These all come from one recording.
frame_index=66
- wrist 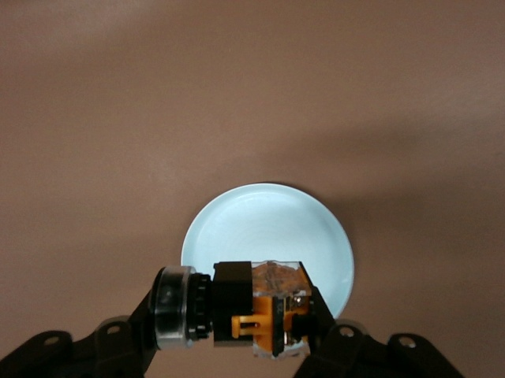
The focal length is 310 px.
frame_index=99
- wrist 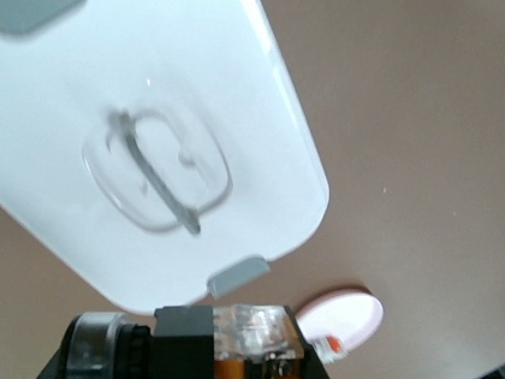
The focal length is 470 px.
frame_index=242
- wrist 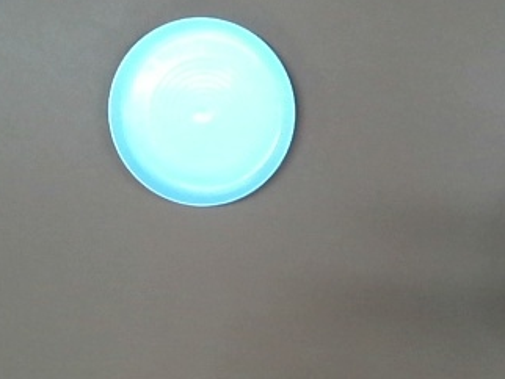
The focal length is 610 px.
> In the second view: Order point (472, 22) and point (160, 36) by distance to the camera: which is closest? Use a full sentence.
Comparing point (472, 22) and point (160, 36), the smaller distance from the camera belongs to point (160, 36).
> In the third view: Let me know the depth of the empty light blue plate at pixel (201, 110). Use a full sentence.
Along the camera's viewing axis, the empty light blue plate at pixel (201, 110) is 61.6 cm out.
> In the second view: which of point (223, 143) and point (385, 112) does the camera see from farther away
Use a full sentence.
In terms of distance to the camera, between point (223, 143) and point (385, 112) the larger belongs to point (385, 112).
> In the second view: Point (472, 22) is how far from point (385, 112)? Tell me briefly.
The distance from point (385, 112) to point (472, 22) is 14.0 cm.
